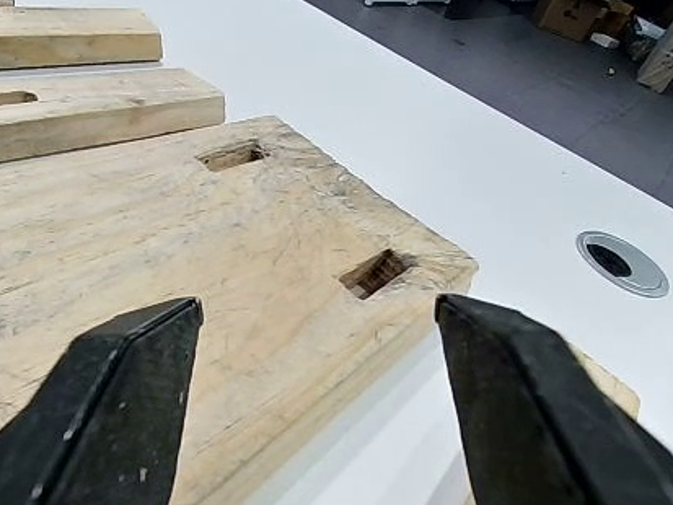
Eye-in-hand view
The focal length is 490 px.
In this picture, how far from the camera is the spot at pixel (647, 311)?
The depth is 278 mm.
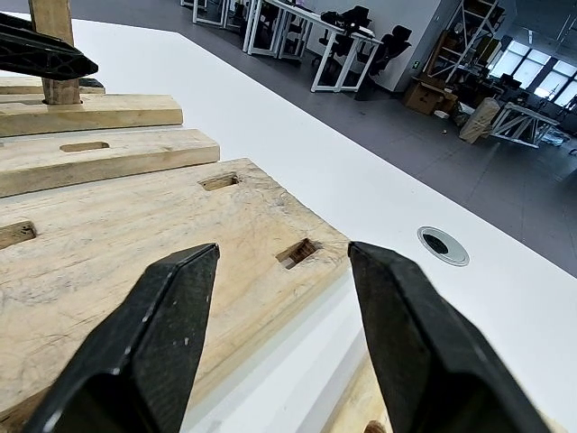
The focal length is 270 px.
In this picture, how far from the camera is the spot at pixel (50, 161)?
The depth is 183 mm.
